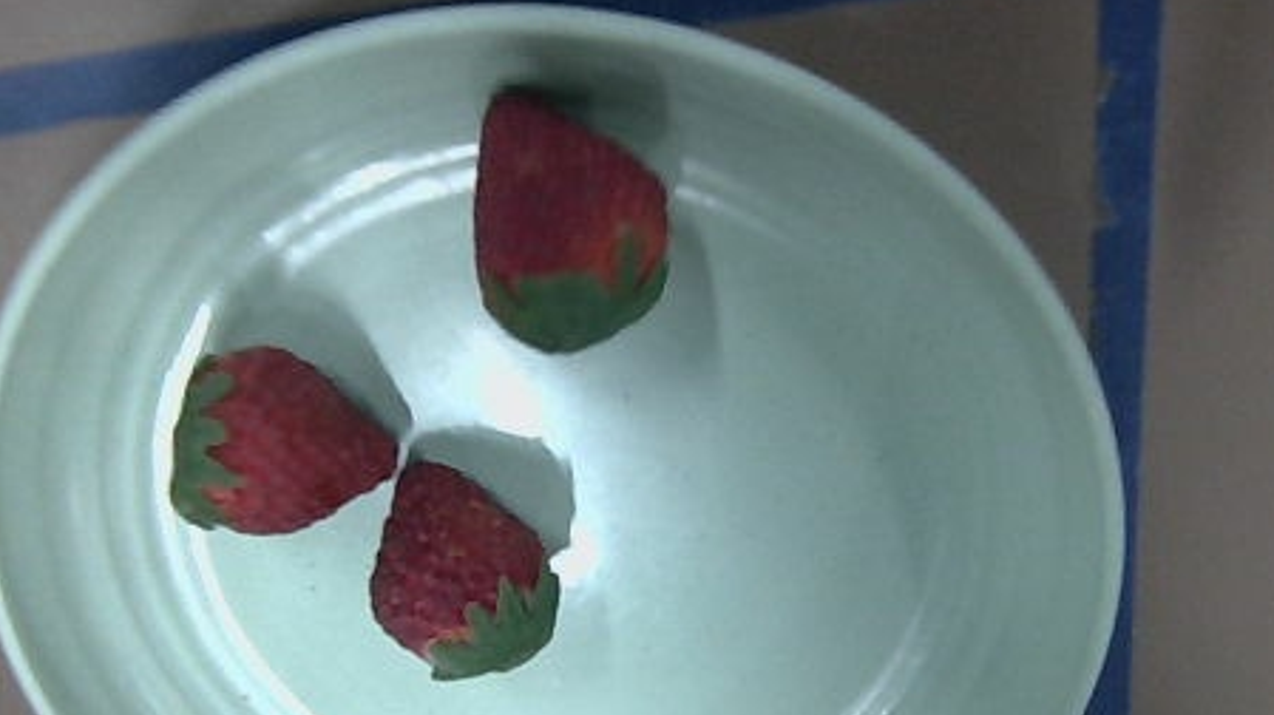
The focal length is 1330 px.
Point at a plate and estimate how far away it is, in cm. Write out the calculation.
Pixel: (827, 489)
Edge pixels: (10, 292), (1081, 702)
Span in pixels = sqrt((1081 - 10)^2 + (702 - 292)^2) = 1147 px
True span ≈ 19.1 cm
Depth = focal length * true span / span in pixels = 1330 * 19.1 / 1147 = 22.1 cm
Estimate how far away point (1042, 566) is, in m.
0.236
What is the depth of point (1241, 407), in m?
0.236
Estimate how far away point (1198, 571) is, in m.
0.254
